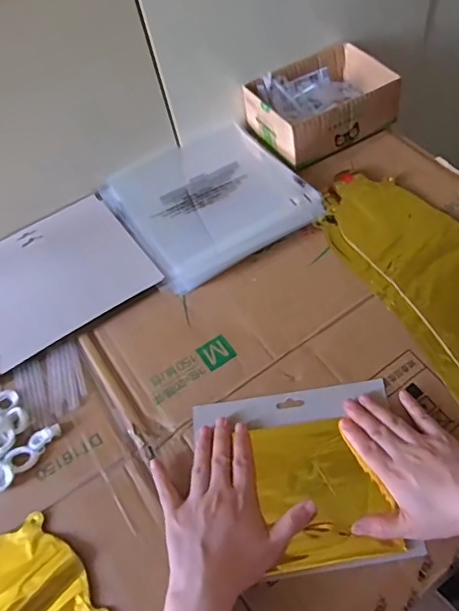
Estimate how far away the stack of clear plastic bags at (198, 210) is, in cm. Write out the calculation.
Opposite edges: (139, 242), (283, 162)
Actual span: about 21.2 cm
Span in pixels = sqrt((283 - 139)^2 + (242 - 162)^2) = 165 px
Focal length: about 500 px
Depth = focal length * actual span / span in pixels = 500 * 21.2 / 165 = 64.2 cm
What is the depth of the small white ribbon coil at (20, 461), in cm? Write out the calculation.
Opposite edges: (15, 474), (41, 452)
Actual span: about 3.2 cm
Span in pixels = sqrt((41 - 15)^2 + (474 - 452)^2) = 34 px
Depth = focal length * actual span / span in pixels = 500 * 3.2 / 34 = 47.1 cm
